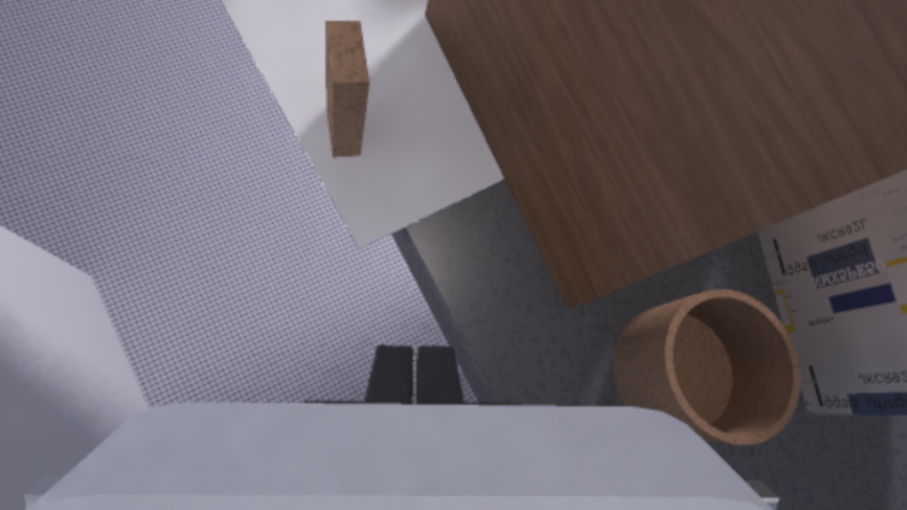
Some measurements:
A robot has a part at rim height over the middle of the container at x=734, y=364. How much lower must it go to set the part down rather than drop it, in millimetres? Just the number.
38
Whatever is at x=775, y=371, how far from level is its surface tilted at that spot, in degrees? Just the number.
90
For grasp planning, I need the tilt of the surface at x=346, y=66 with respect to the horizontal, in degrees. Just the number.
0
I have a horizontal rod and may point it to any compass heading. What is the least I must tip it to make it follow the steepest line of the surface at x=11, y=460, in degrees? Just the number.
90
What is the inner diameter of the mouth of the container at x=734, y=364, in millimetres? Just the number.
63
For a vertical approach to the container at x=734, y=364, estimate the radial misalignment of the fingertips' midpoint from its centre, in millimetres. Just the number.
156
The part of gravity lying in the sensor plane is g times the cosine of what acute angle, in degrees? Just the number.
69
